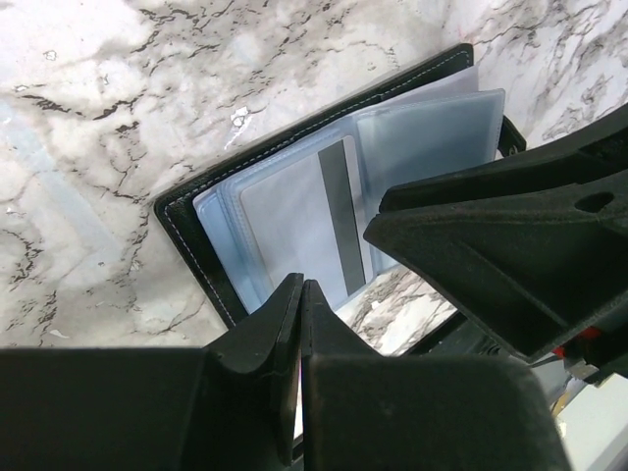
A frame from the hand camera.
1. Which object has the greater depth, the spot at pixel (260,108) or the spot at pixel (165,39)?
spot at pixel (260,108)
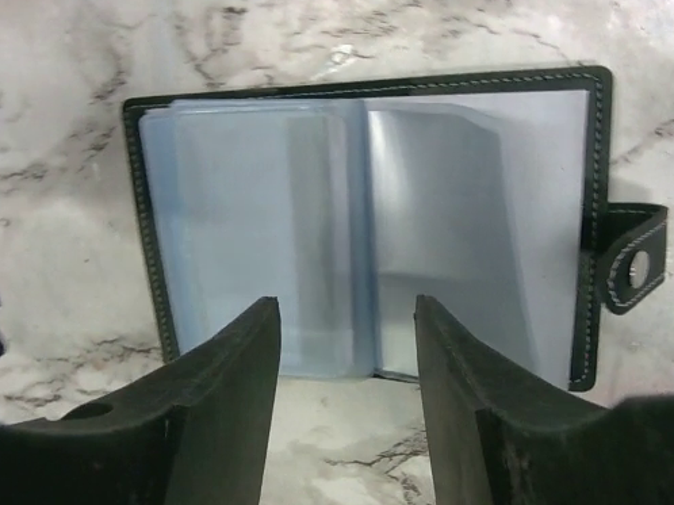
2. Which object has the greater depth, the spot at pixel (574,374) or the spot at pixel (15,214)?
spot at pixel (15,214)
